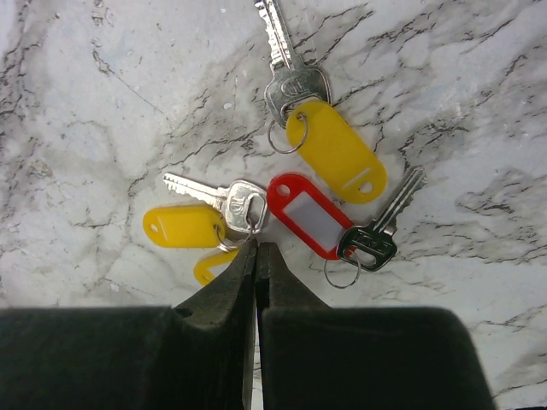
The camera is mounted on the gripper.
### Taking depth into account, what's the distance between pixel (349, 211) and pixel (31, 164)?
16.9 centimeters or so.

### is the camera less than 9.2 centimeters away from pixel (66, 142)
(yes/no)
no

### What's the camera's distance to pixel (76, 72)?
Its depth is about 14.8 centimeters.

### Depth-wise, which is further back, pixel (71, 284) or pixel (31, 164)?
That would be pixel (71, 284).

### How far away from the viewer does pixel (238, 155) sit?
Its depth is about 14.7 centimeters.

